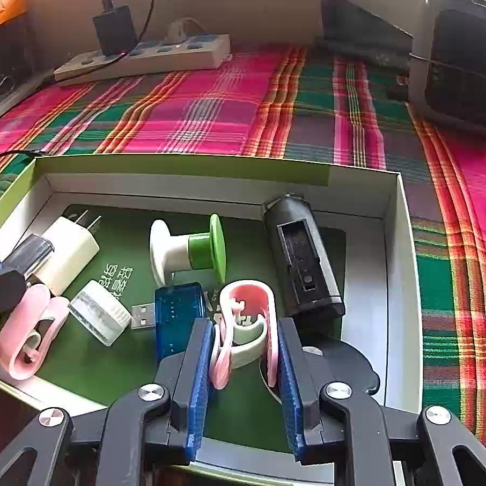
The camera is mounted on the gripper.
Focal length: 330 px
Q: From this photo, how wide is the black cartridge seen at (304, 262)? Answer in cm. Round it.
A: That'd be about 2 centimeters.
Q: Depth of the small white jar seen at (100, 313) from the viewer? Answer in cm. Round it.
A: About 13 centimeters from the camera.
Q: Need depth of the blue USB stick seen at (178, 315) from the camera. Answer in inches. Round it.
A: It's roughly 5 inches from the lens.
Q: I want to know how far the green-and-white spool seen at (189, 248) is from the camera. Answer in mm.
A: Its depth is about 147 millimeters.
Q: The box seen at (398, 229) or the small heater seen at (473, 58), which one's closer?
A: The box, by the look of it.
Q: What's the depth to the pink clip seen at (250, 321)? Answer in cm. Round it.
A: I'd say 13 centimeters.
